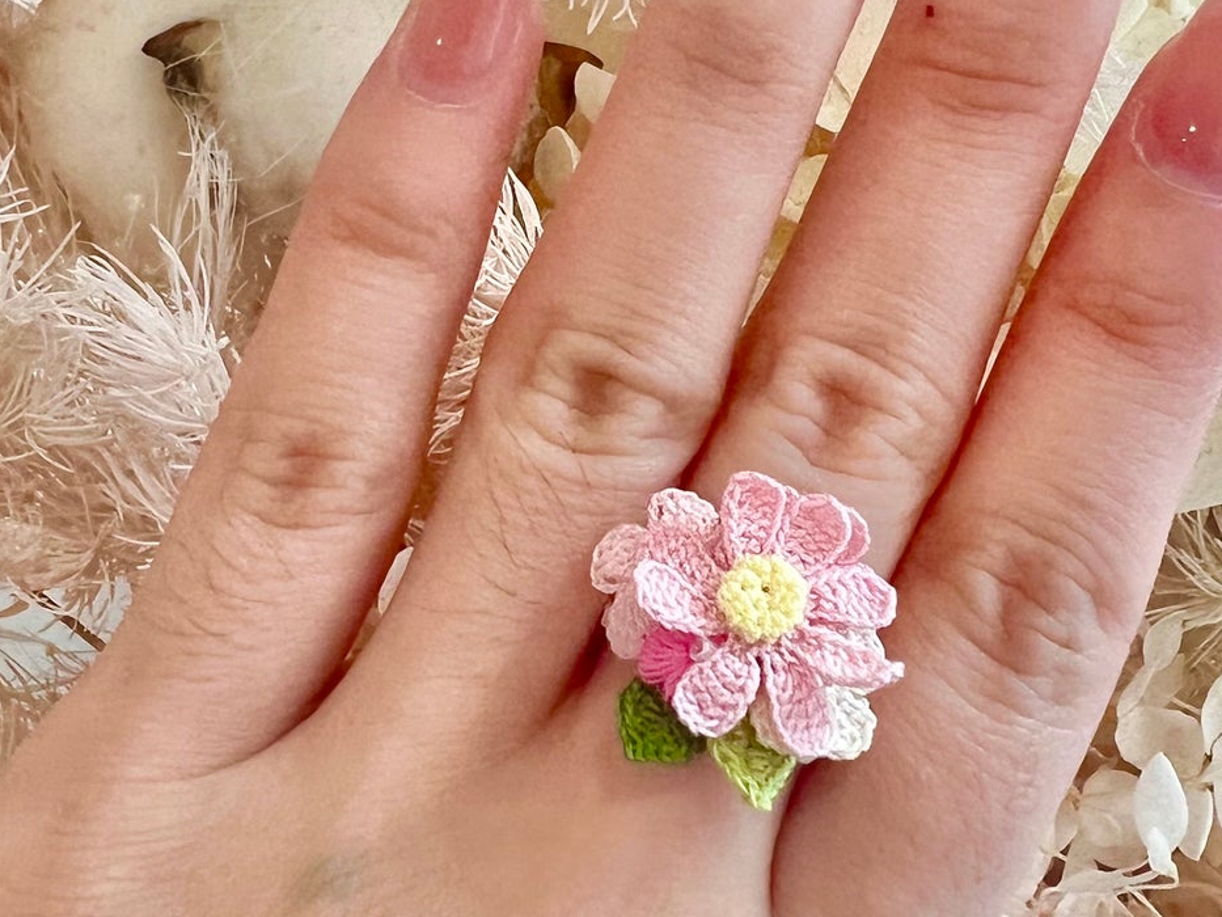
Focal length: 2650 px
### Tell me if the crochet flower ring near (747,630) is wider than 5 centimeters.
no

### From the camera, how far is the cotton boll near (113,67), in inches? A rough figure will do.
9 inches

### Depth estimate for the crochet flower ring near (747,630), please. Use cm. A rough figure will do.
20 centimeters

